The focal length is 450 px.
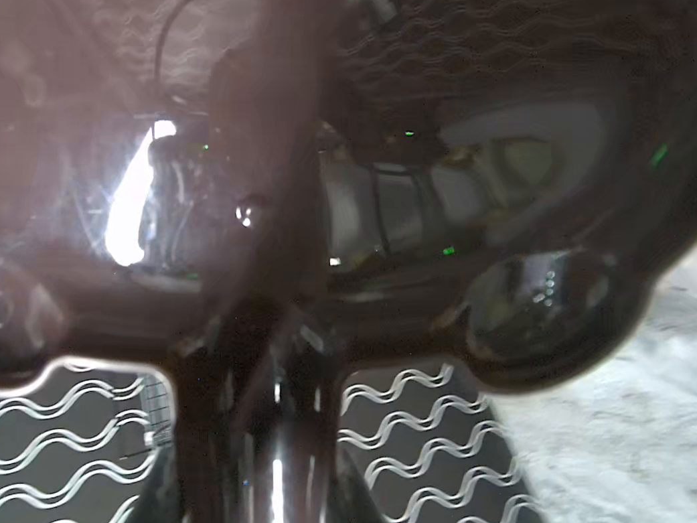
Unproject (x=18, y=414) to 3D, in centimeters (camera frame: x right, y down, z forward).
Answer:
(-36.1, 15.8, 44.4)

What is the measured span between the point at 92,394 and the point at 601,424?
0.52 meters

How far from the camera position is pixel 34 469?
1.417 feet

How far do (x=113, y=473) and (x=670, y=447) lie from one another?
20.14 inches

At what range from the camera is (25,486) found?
42.3 cm

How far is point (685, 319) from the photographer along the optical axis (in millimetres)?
402

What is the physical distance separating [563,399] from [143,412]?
446mm

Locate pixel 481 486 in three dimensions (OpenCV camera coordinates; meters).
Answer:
(0.153, 0.254, 0.616)

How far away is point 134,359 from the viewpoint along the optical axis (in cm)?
6.9

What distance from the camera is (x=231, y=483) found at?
7.3 cm

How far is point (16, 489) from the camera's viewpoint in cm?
41.9

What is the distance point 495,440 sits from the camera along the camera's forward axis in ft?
2.13

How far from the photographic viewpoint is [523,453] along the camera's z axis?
1.881ft

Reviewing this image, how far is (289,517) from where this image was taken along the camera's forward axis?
0.239 ft

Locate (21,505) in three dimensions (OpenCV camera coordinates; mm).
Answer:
(-329, 231, 416)
